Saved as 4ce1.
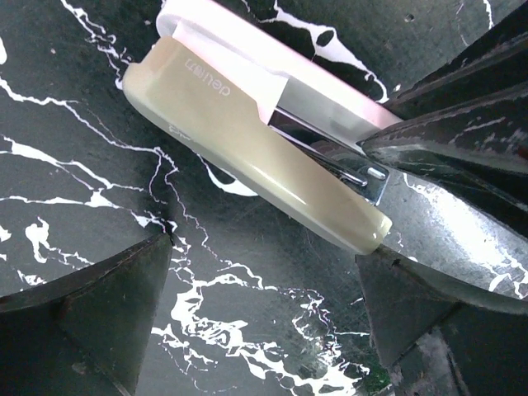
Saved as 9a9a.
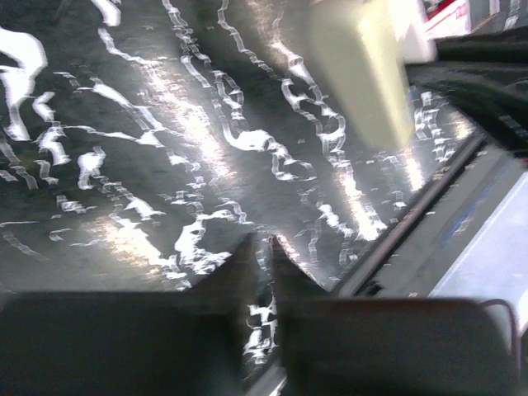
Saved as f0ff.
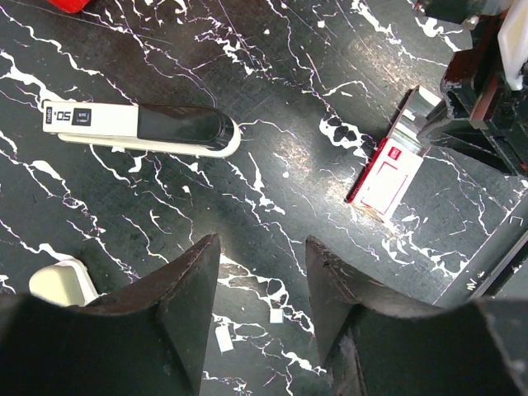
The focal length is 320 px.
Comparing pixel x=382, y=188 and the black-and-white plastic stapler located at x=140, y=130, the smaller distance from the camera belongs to the black-and-white plastic stapler located at x=140, y=130.
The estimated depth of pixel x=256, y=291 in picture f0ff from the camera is 302 mm.
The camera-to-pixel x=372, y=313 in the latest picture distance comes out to 61 mm.
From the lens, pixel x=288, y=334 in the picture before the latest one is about 63 mm away.
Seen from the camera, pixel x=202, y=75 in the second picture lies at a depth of 197 mm.
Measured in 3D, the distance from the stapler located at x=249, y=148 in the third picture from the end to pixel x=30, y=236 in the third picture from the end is 117 mm.
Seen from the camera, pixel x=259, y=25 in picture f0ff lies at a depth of 279 mm.
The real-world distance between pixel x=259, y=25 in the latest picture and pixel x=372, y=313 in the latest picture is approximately 281 mm.
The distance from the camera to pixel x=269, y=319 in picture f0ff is 306 mm.
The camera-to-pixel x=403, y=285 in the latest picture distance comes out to 313 mm.
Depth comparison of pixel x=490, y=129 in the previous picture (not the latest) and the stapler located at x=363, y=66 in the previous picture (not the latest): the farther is pixel x=490, y=129 in the previous picture (not the latest).
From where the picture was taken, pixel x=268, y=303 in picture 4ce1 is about 177 mm away.
